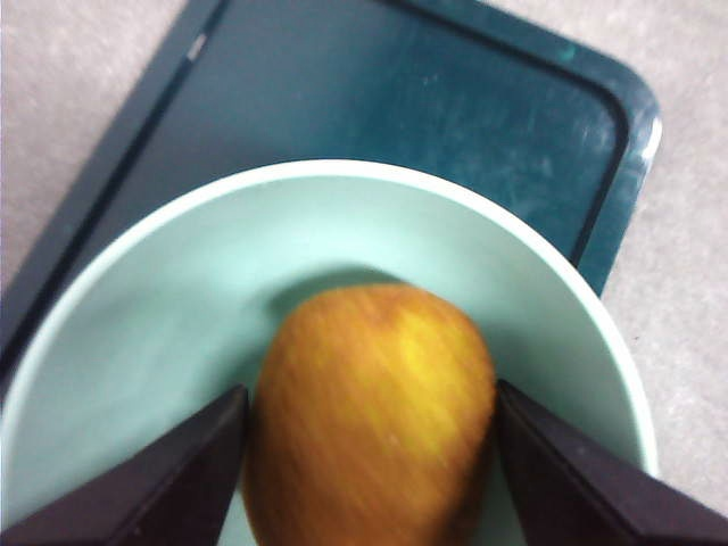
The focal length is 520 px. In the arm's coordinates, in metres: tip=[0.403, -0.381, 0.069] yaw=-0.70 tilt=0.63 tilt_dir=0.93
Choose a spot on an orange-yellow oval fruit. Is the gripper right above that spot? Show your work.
Orange-yellow oval fruit: pixel (370, 415)
Going straight down, the gripper lands at: (376, 397)
Error right in the image ≈ -0.001 m
Error up in the image ≈ -0.003 m
Image right, in the arm's axes = (cos(yaw), sin(yaw)) = (cos(-0.70), sin(-0.70)) = (0.765, -0.644)
Image up, in the arm's axes = (-sin(yaw), cos(yaw)) = (0.644, 0.765)
Move = error right × image right + error up × image up = -0.001 × (0.765, -0.644) + (-0.003) × (0.644, 0.765) = (-0.003, -0.002) m
Target = tip + move = (0.403, -0.381) + (-0.003, -0.002) = (0.400, -0.383) m
Length of the move = √((-0.003)² + (-0.002)²) = 0.004 m
Lined up (within 0.02 m)? 0.004 < 0.02, so yes
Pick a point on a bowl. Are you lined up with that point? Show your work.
Bowl: pixel (138, 330)
Going straight down, the gripper lands at: (376, 397)
Error right in the image ≈ -0.057 m
Error up in the image ≈ 0.016 m
Image right, in the arm's axes = (cos(yaw), sin(yaw)) = (cos(-0.70), sin(-0.70)) = (0.765, -0.644)
Image up, in the arm's axes = (-sin(yaw), cos(yaw)) = (0.644, 0.765)
Move = error right × image right + error up × image up = -0.057 × (0.765, -0.644) + 0.016 × (0.644, 0.765) = (-0.033, 0.049) m
Target = tip + move = (0.403, -0.381) + (-0.033, 0.049) = (0.370, -0.332) m
Length of the move = √((-0.033)² + 0.049²) = 0.059 m
Lined up (within 0.02 m)? 0.059 ≥ 0.02, so no
